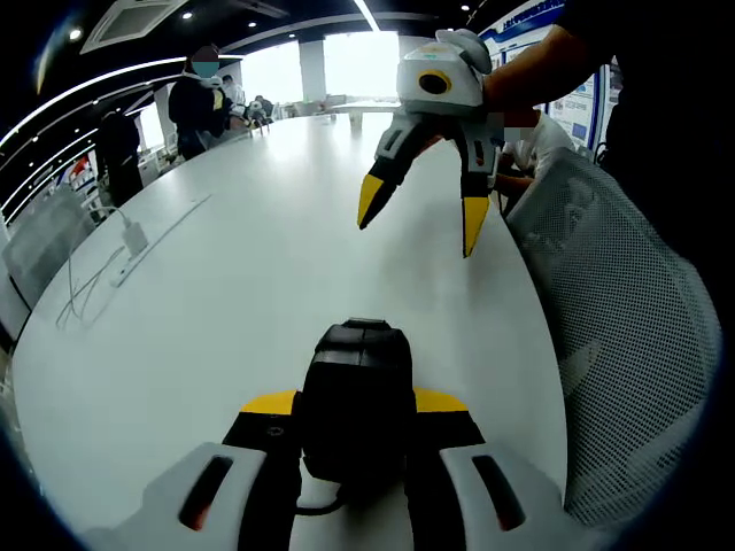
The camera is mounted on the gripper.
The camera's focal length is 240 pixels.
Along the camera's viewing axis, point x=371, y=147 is 65.0 cm out.
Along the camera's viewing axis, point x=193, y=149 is 98.7 cm out.
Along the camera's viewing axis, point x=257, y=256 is 27.5 cm out.
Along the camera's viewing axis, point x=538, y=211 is 26.9 cm out.
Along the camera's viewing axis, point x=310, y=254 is 27.4 cm out.
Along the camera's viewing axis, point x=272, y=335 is 19.5 cm out.
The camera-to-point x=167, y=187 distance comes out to 57.6 cm.
